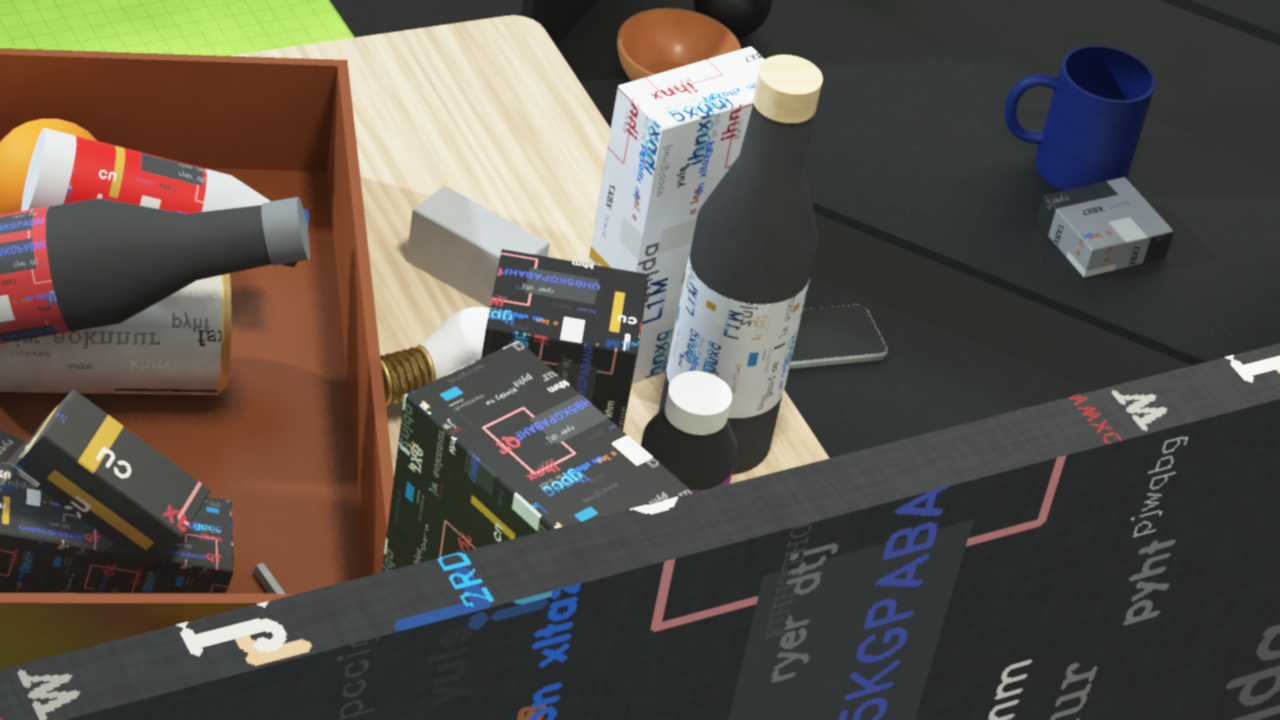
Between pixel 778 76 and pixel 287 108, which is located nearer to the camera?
pixel 778 76

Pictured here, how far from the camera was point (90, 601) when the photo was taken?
1.410m

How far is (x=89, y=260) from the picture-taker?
1500 mm

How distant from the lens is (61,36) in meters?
1.835

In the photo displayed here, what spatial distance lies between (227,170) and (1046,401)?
4.374 feet

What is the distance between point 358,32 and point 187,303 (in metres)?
1.680

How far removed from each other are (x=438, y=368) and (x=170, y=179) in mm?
162

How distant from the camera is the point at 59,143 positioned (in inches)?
61.90

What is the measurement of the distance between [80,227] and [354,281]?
167mm

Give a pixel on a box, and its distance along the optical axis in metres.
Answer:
(111, 479), 1.433 metres

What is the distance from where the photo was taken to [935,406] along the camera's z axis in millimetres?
2917

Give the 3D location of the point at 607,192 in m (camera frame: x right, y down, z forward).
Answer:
(-0.016, -0.084, 1.622)

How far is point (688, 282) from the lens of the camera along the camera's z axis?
62.29 inches

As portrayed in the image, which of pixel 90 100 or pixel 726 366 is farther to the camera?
pixel 90 100

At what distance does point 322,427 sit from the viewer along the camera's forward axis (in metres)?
1.618

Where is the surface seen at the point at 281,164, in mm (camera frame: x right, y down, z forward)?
(-195, -106, 1763)

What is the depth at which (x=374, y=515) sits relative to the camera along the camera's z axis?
151.9cm

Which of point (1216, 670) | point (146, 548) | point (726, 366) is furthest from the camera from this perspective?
point (726, 366)

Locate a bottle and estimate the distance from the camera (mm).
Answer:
(128, 258), 1504 mm
